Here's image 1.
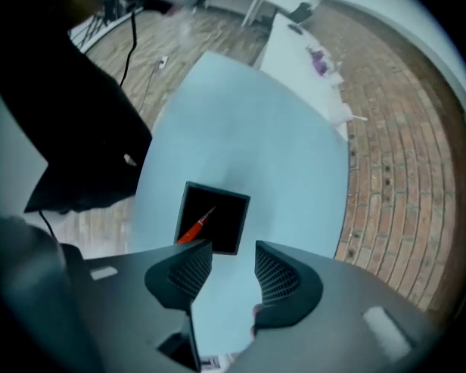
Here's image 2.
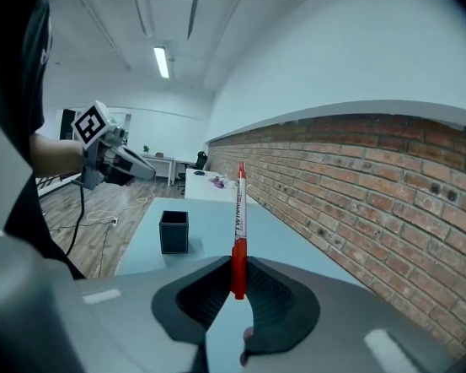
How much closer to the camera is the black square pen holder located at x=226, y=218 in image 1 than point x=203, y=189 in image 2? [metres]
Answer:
0.929m
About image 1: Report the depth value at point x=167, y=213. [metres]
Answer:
0.214m
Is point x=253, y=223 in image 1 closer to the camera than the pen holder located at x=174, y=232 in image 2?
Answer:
yes
